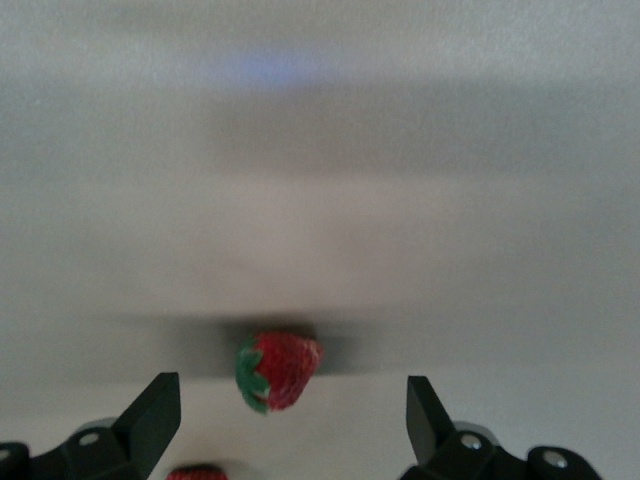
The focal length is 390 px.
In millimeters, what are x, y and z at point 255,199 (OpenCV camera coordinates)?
(-25, -16, 143)

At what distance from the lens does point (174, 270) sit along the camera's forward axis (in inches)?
5.98

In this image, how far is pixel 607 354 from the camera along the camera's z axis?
187 mm

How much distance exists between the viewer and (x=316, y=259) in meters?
0.15

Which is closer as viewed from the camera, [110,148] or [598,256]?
[110,148]

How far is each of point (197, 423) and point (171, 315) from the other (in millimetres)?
61

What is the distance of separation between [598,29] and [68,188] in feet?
0.63

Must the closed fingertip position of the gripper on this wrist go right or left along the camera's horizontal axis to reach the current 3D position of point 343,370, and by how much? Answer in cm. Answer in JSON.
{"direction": "right", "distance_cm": 2.0}

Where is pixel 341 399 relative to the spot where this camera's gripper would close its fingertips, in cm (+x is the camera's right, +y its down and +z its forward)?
(2.0, 1.6, 2.1)

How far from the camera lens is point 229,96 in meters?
0.13

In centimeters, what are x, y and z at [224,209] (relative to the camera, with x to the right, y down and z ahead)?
(-3.6, -1.2, 14.4)

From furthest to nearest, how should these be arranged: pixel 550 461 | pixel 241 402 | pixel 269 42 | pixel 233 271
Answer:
pixel 241 402, pixel 233 271, pixel 269 42, pixel 550 461

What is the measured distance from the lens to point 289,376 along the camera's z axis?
0.501 feet

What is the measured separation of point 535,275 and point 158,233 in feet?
0.51

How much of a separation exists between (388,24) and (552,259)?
0.381 feet

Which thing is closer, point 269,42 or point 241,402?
point 269,42

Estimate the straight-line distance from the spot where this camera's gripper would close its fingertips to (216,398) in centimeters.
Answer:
4.3

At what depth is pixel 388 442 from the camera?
199 mm

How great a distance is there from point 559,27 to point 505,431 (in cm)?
18.8

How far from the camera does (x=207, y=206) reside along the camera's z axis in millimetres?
143

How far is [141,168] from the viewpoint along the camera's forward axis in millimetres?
136

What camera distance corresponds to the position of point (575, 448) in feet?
0.69

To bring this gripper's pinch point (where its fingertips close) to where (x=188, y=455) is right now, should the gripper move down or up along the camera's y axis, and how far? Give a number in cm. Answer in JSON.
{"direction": "down", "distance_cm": 4.7}

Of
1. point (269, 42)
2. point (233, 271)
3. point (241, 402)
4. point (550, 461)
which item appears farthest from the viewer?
point (241, 402)

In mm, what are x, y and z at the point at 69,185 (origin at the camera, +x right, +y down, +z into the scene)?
(-90, -20, 136)
